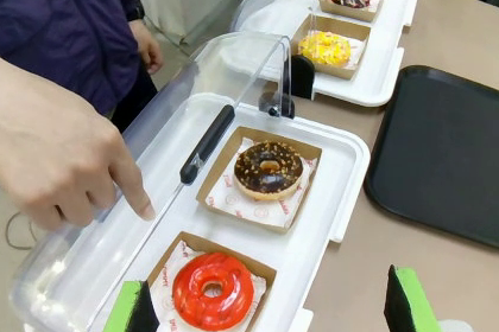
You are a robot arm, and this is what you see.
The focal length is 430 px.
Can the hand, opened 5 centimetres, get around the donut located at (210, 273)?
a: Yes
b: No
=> b
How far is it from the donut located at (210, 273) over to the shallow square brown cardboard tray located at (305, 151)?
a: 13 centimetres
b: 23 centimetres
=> b
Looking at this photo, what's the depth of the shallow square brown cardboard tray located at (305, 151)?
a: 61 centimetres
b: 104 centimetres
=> a
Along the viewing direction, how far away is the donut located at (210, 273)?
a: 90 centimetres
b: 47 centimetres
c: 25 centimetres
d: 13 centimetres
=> b
